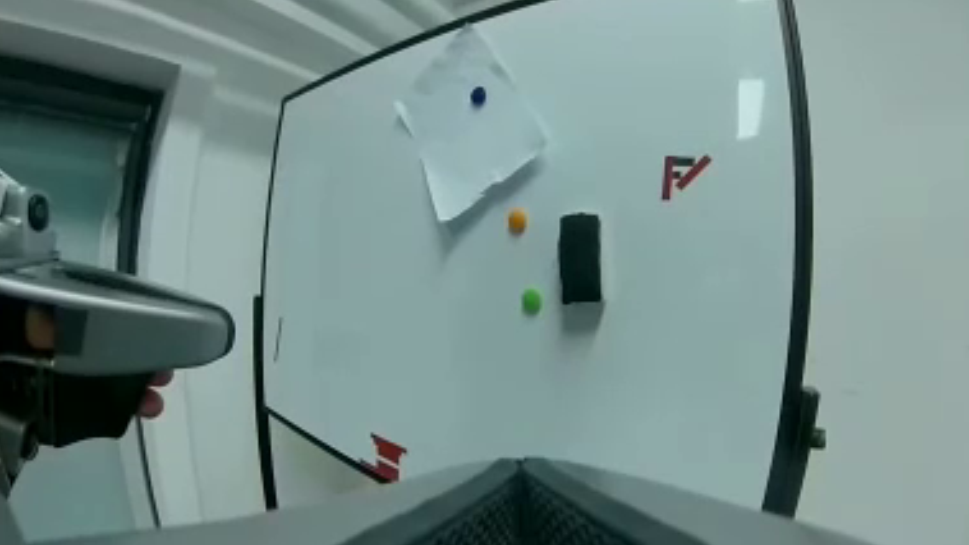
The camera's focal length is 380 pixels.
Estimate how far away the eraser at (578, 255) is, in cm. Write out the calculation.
Real size ≈ 11.4 cm
Edges: (577, 213), (581, 302)
Size in pixels = sqrt((581 - 577)^2 + (302 - 213)^2) = 89 px
Depth = focal length * real size / size in pixels = 380 * 11.4 / 89 = 48.7 cm
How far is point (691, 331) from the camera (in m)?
0.439
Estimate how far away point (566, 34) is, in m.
0.543
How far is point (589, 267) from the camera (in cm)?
47.3
